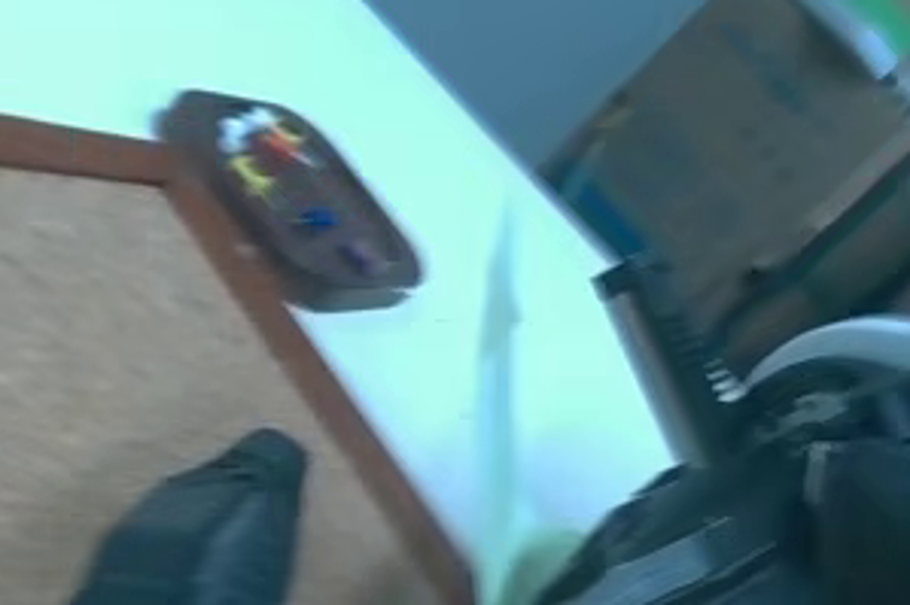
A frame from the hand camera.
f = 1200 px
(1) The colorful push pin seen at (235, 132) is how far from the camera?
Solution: Approximately 40.1 centimeters.
